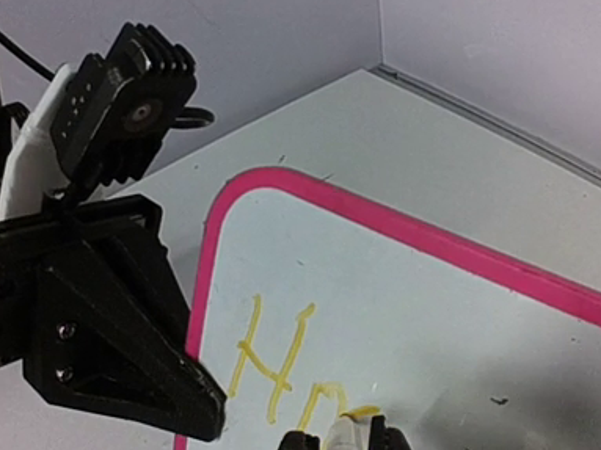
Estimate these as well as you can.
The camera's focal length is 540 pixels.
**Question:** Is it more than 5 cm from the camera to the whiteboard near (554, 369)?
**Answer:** Yes

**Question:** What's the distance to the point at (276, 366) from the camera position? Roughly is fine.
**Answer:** 15 cm

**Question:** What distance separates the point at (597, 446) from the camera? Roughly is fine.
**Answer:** 10 cm

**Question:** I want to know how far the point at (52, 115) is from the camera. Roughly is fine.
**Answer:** 17 cm

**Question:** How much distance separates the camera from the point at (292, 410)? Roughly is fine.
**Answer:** 15 cm

